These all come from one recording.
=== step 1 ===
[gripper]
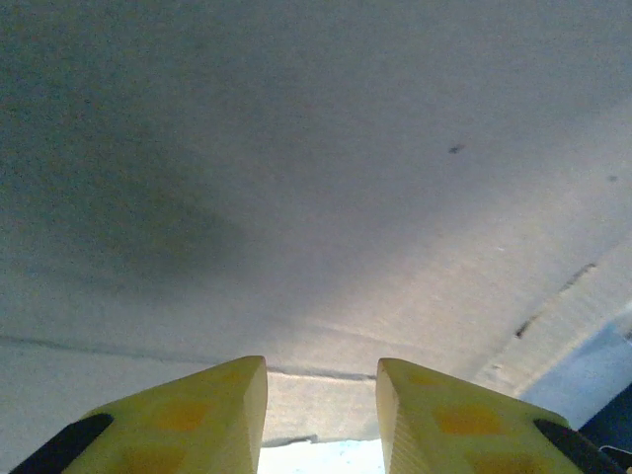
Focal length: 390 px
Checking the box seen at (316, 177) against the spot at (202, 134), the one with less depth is the spot at (202, 134).
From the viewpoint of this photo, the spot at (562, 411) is 456 millimeters away.
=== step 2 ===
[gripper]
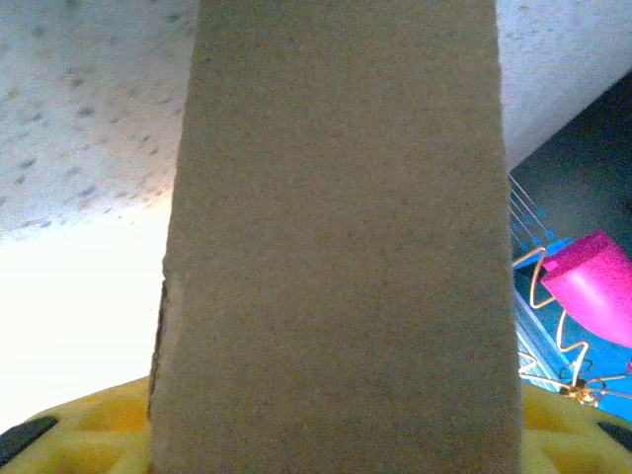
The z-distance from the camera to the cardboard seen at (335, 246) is 57 millimeters.
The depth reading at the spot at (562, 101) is 363 millimeters.
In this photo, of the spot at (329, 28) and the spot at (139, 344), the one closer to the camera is the spot at (329, 28).
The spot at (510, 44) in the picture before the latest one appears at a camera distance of 111 millimeters.
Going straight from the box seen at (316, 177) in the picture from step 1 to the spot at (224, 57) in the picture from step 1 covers 40 millimeters.
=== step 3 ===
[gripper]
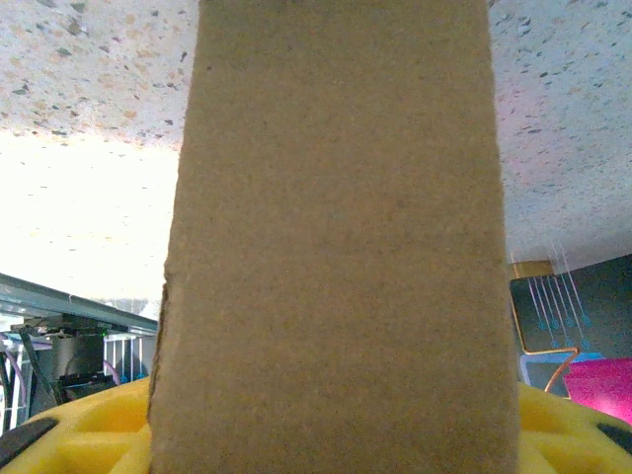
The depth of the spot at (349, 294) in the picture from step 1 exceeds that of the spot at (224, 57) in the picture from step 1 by 63 millimeters.
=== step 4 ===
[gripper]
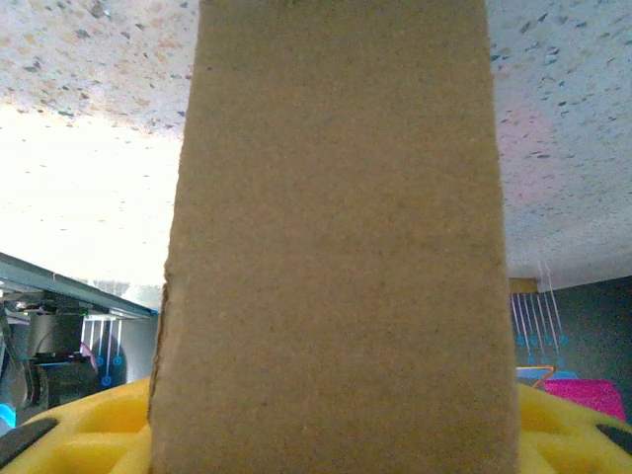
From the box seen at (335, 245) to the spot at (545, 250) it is 354 millimeters.
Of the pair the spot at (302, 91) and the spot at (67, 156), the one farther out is the spot at (67, 156).
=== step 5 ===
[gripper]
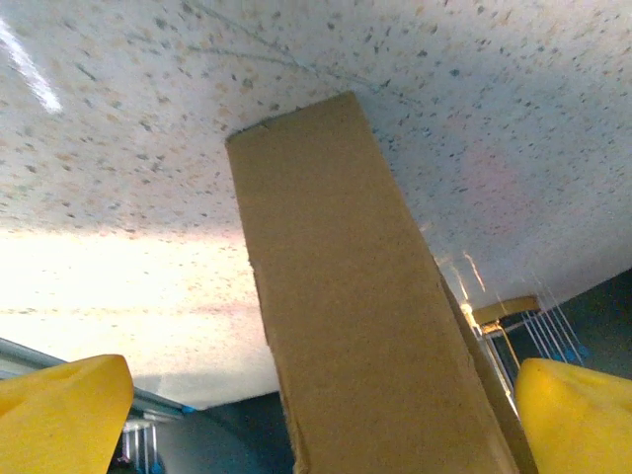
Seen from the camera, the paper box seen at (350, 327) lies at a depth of 104 millimeters.
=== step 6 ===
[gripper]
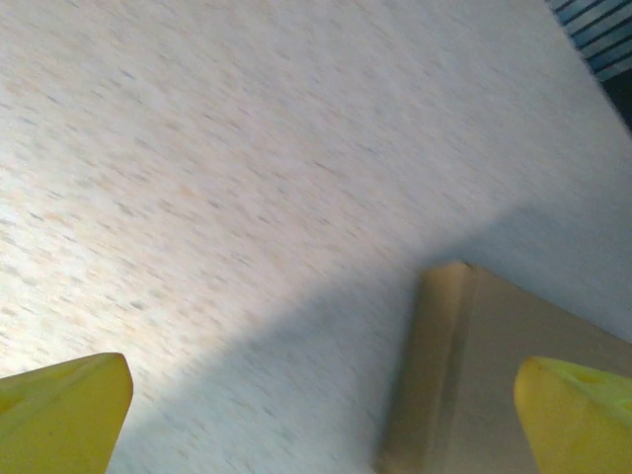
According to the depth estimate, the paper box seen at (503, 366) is 276 millimeters from the camera.
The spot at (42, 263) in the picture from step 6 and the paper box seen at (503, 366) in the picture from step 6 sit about 307 millimeters from each other.
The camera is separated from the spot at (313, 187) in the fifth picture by 124 millimeters.
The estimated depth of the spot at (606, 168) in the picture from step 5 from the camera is 242 millimeters.
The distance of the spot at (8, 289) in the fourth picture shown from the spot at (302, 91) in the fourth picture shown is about 503 millimeters.
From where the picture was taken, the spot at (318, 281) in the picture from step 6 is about 284 millimeters away.
